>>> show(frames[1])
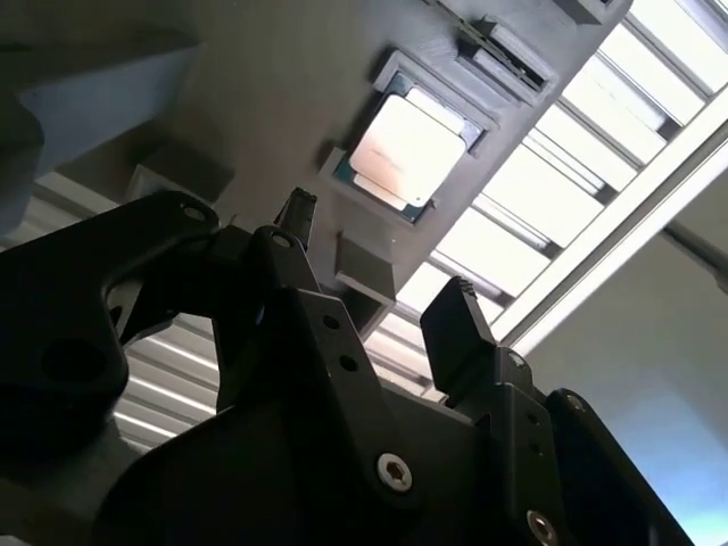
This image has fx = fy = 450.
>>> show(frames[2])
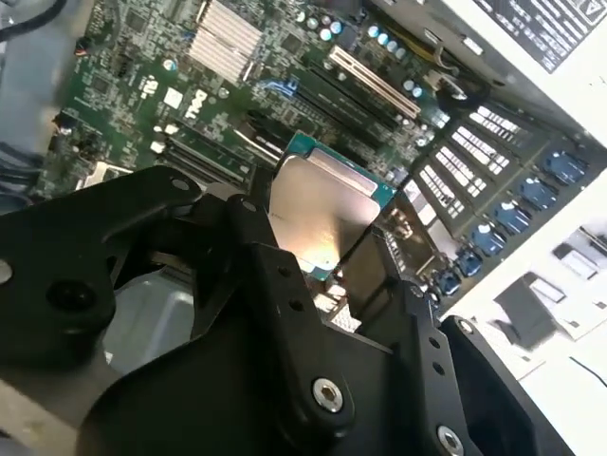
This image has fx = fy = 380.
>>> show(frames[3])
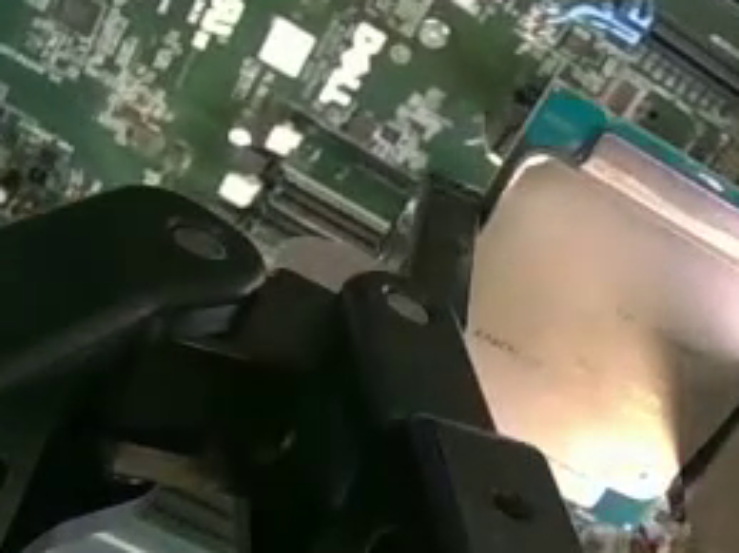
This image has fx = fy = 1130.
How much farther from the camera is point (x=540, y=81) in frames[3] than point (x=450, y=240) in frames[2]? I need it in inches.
2.7

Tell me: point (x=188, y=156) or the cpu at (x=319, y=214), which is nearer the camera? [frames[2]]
cpu at (x=319, y=214)

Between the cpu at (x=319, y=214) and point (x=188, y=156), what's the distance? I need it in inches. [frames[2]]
8.8

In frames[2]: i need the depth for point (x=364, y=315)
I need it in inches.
5.0

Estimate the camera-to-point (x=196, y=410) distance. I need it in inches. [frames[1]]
12.3

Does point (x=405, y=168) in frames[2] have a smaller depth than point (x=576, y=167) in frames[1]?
no

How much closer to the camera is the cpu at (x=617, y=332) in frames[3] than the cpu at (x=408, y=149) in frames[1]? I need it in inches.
2.3

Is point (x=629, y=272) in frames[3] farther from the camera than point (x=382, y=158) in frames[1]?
no

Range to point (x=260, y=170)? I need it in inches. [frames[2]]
5.5

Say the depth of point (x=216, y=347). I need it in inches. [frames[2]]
2.8

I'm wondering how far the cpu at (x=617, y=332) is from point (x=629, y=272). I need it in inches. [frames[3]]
0.3

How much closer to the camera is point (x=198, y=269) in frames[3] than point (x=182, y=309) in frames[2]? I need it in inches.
11.7

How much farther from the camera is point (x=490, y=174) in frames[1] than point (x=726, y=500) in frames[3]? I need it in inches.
3.2

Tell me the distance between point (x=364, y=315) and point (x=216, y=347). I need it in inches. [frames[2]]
2.7

